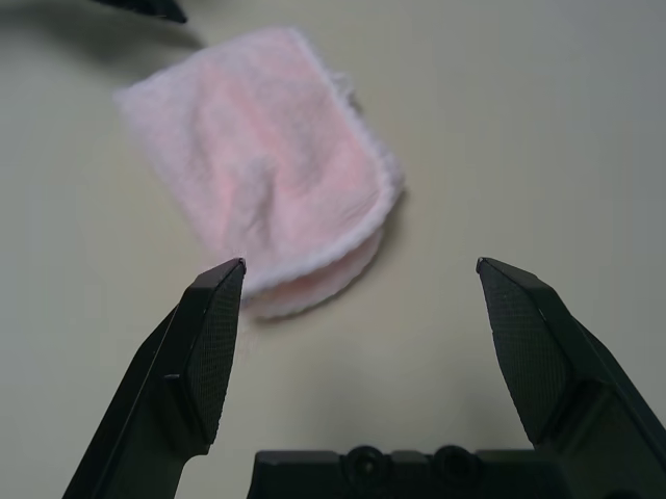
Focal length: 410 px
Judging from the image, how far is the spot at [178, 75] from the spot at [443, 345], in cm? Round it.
The distance is about 25 centimeters.
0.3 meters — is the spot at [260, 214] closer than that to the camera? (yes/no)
Yes.
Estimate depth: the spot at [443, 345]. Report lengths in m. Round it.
About 0.26 meters.
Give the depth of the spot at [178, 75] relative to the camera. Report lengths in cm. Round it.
The camera is 27 centimeters from the spot at [178, 75].
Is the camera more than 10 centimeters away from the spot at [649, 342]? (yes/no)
Yes.
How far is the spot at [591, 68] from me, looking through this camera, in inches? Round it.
The depth is 13 inches.
